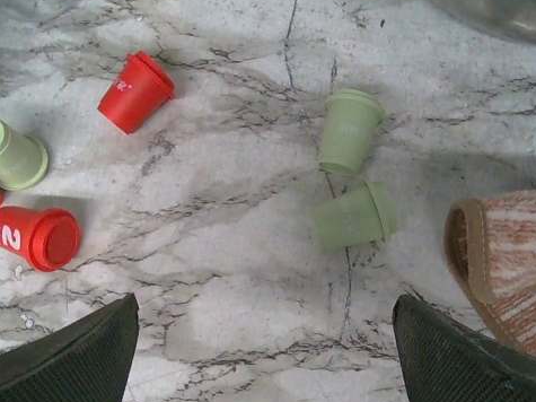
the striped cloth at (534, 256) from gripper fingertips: 132 mm
